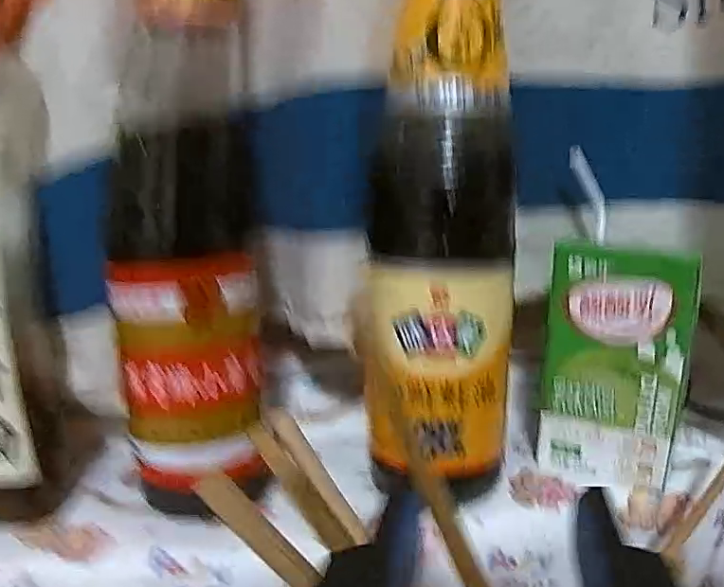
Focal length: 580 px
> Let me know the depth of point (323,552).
20.0 centimetres, roughly.
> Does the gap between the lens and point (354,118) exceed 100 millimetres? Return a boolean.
true
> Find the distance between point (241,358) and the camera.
That's 21.8 centimetres.
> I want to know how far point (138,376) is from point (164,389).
~1.2 centimetres
